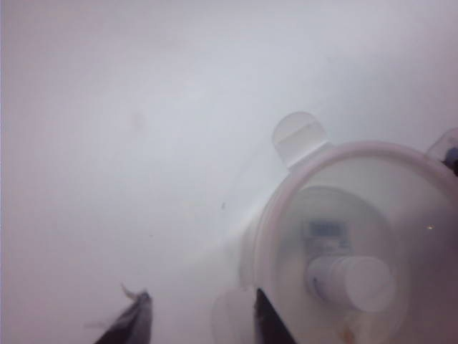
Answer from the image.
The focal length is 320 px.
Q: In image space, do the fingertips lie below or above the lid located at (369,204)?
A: In the 2D image, the fingertips are below the lid located at (369,204).
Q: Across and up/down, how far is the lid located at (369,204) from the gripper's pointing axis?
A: It's 12.2 cm right and 7.9 cm down in the gripper's frame.
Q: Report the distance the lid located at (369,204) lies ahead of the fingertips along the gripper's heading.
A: It's 16.6 cm.
